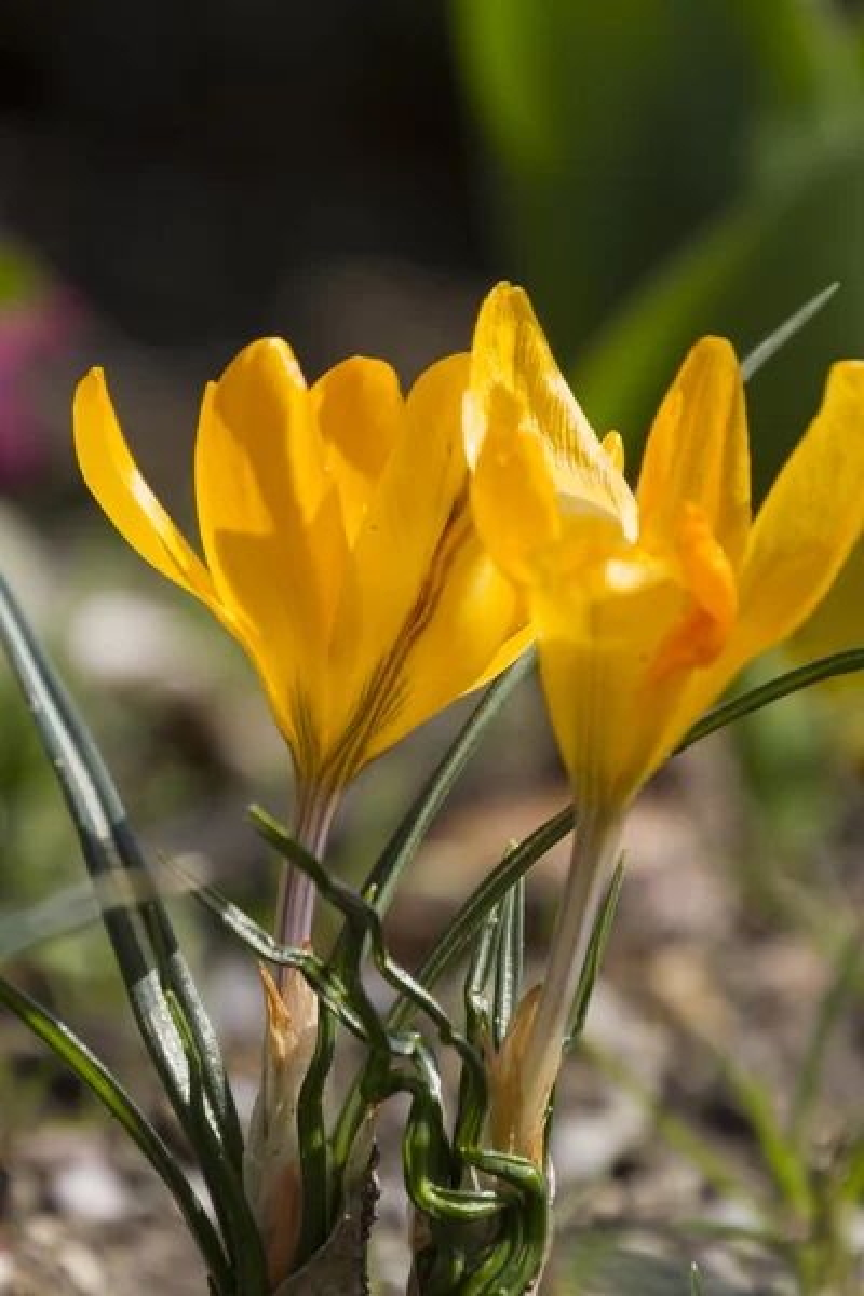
(1) gripper aperture needed for the yellow crocus flower at (325, 551), in cm? Reply in plain English.
Solution: A grasp on the yellow crocus flower at (325, 551) requires a jaw opening of about 3.6 cm.
(2) gripper aperture needed for the orange-tinged petal at (268, 508), in cm? Reply in plain English.
Solution: A grasp on the orange-tinged petal at (268, 508) requires a jaw opening of about 1.2 cm.
(3) How much length does the yellow petal at (402, 556) have, in cm? Reply in plain English.
Solution: The overall length of the yellow petal at (402, 556) works out to 3.7 cm.
